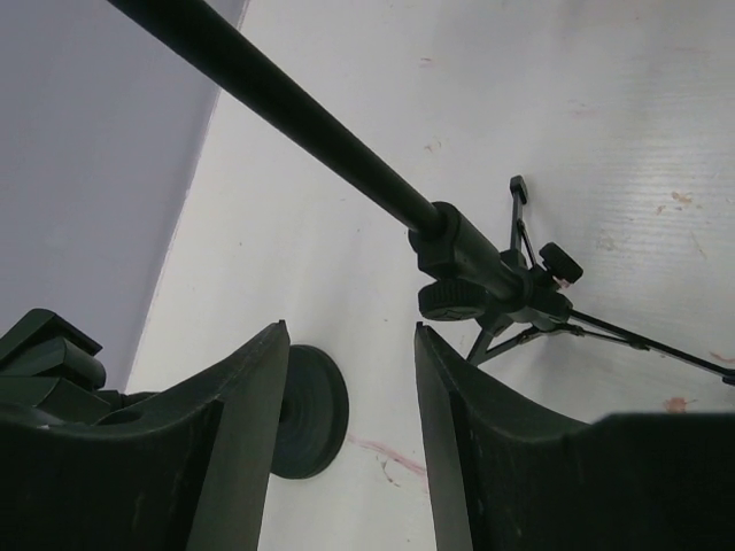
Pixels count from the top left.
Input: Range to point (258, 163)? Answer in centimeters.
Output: Roughly 49.8 cm.
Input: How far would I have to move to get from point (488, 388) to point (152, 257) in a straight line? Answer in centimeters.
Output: Roughly 57.2 cm.
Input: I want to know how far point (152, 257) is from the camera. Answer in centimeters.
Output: Roughly 57.3 cm.
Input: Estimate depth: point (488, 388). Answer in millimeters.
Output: Roughly 92 mm.
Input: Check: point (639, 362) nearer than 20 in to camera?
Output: Yes.
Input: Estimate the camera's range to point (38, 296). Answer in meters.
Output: Roughly 0.486 m.
